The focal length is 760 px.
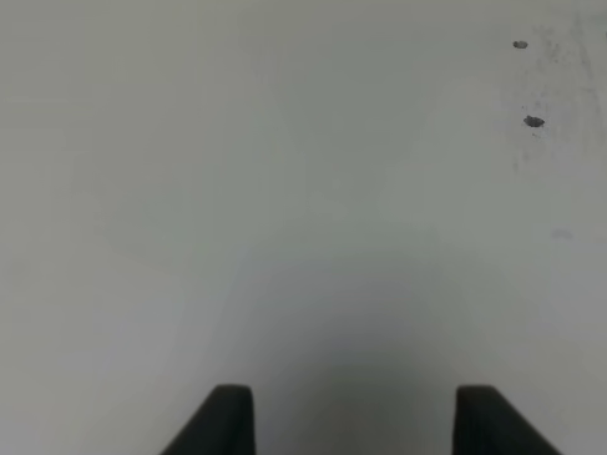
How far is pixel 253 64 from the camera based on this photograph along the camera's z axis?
45.4cm

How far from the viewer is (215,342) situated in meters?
0.36

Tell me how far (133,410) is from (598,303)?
22.5 cm

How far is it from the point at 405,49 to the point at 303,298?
182 mm

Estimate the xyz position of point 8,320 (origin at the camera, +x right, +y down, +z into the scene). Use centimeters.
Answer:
(-13.8, 4.4, 36.4)

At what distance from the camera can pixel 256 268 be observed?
380 millimetres

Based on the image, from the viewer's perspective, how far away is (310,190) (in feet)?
1.33

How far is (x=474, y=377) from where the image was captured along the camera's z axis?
1.145 ft

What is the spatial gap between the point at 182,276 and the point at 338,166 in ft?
0.34

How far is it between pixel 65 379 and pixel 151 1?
0.25 m

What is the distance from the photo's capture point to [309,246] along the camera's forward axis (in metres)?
0.39

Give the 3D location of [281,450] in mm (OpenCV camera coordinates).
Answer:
(-10, 97, 331)

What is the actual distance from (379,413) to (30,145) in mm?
236

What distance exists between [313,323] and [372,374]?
0.04m

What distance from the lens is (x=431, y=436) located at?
33.4 cm

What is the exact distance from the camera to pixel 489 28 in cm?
47.1

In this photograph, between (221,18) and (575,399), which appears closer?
(575,399)

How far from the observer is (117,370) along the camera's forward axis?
35.1 centimetres

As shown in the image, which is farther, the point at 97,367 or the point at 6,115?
the point at 6,115

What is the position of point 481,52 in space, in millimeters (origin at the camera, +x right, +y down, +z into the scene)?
(109, -106, 459)
